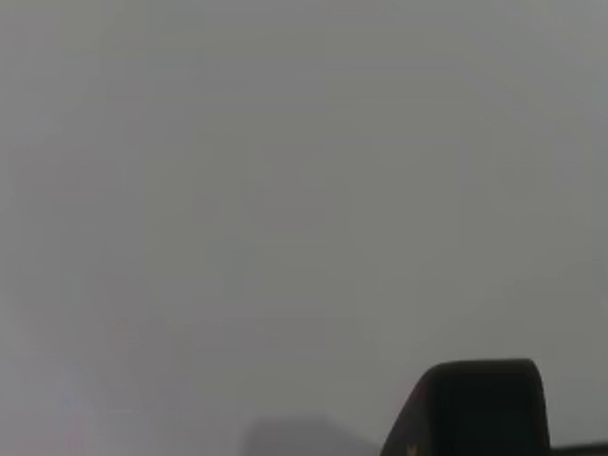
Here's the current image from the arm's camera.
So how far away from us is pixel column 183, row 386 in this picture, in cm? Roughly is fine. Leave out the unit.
50
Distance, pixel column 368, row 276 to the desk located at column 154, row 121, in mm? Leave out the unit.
115
